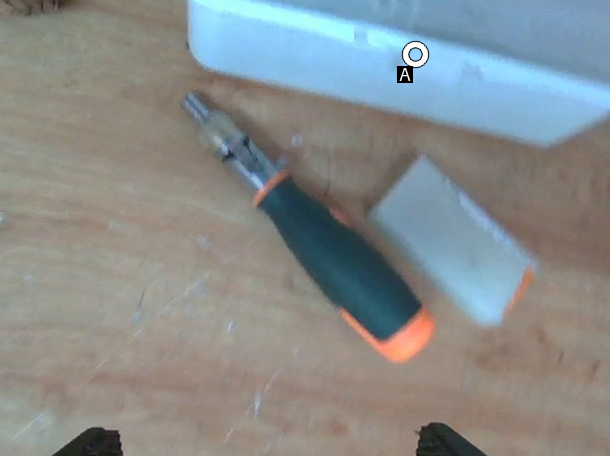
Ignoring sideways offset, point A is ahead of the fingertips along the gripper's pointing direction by 0.206 meters.
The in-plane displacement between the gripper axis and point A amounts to 0.070 meters to the right and 0.056 meters up.
